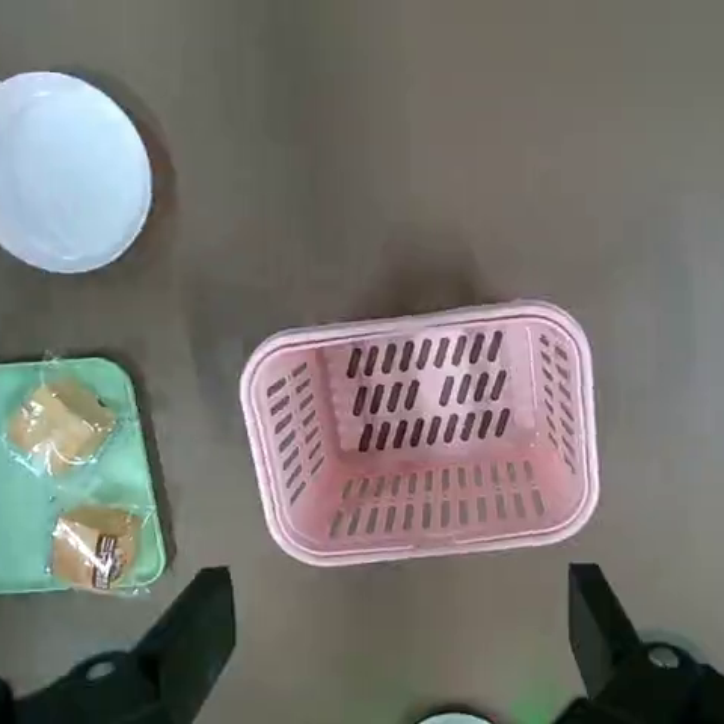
What's the actual width across the pink basket in inches?
=> 10.8
